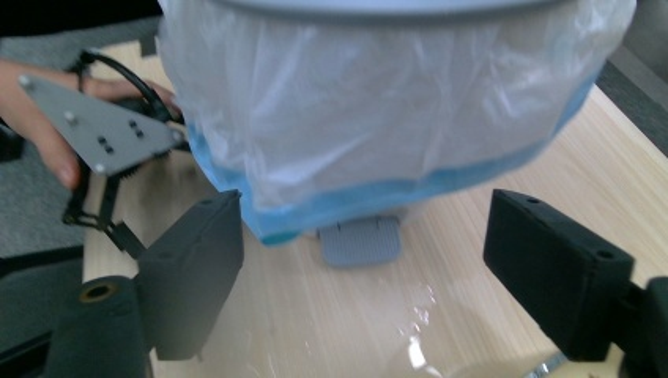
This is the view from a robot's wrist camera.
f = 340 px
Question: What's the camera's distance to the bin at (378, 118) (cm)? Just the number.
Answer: 13

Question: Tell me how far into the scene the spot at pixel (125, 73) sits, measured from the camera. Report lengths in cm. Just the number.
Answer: 26

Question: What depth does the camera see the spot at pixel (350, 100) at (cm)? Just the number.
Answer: 13

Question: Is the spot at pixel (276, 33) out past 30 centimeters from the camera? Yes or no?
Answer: no

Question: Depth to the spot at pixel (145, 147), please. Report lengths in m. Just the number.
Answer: 0.24

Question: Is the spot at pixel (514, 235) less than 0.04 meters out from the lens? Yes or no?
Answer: no

